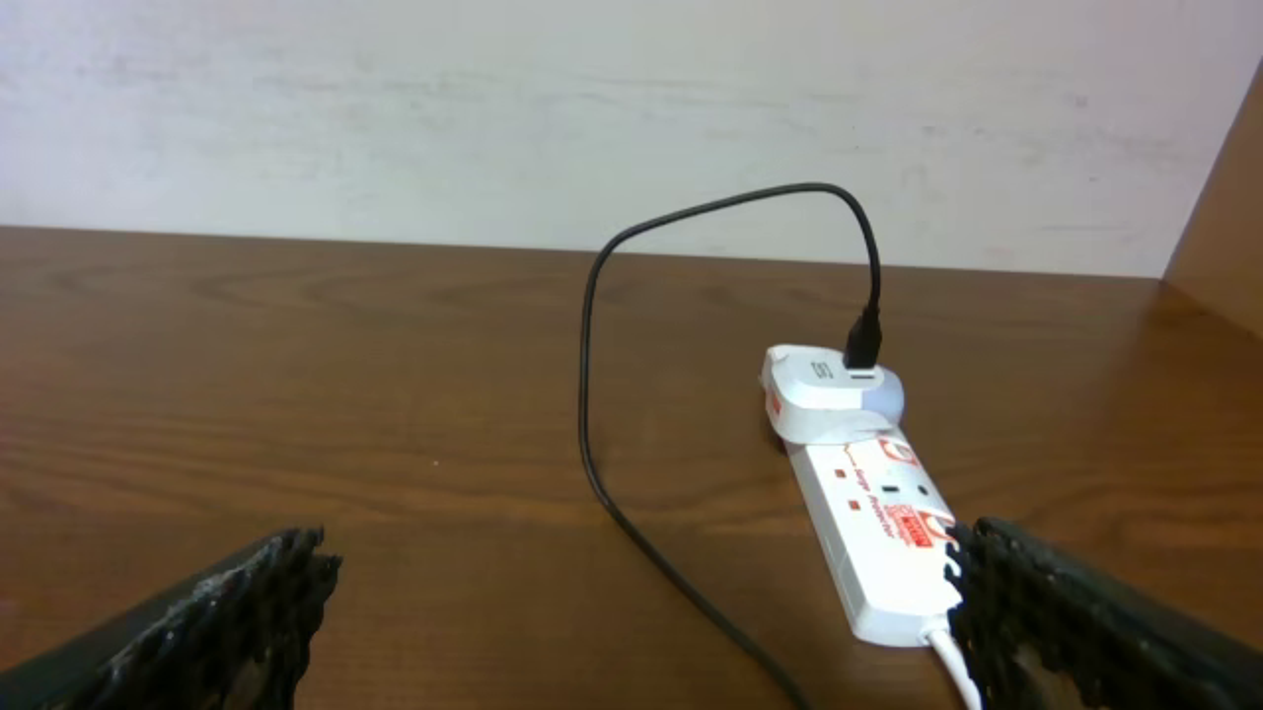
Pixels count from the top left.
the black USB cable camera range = 14 inches
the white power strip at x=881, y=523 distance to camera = 12 inches
